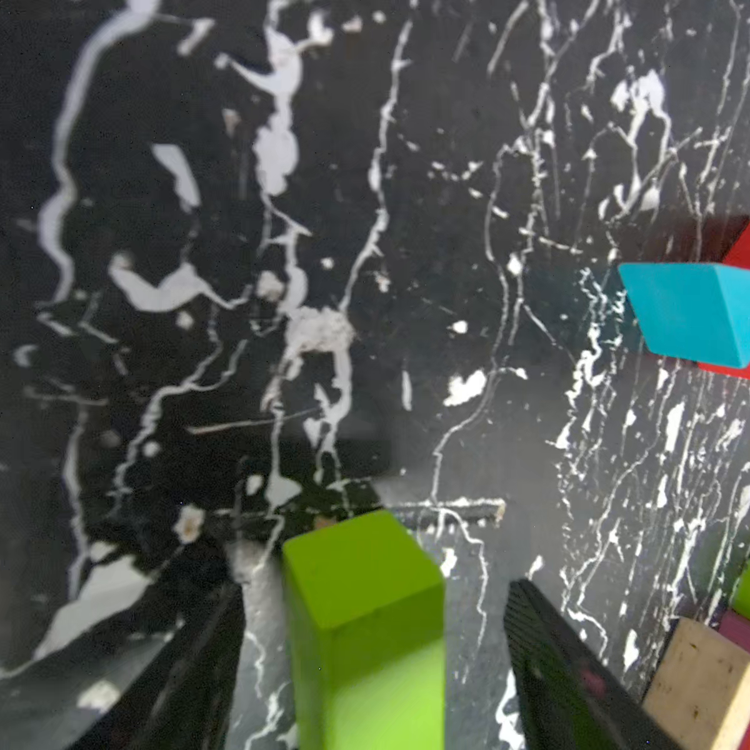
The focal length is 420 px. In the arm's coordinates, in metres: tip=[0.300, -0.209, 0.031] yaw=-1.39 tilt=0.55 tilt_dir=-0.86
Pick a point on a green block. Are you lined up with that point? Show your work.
Green block: at (362, 623)
Going straight down, the gripper lands at: (377, 605)
Gap right in the picture ≈ -0.009 m
Gap up in the picture ≈ 0.007 m, after correcting for the viewing angle (in raw pixels, the point is below the landing spot)
Picture right, in the arm's axes = (cos(yaw), sin(yaw)) = (cos(-1.39), sin(-1.39)) = (0.180, -0.984)
Picture up, in the arm's axes = (-sin(yaw), cos(yaw)) = (0.984, 0.180)
Move = gap right × picture right + gap up × picture up = -0.009 × (0.180, -0.984) + 0.007 × (0.984, 0.180) = (0.005, 0.010) m
Goal = tip + move = (0.300, -0.209) + (0.005, 0.010) = (0.305, -0.199) m
Distance to move = √(0.005² + 0.010²) = 0.011 m
Lined up (within 0.02 m)? 0.011 < 0.02, so yes
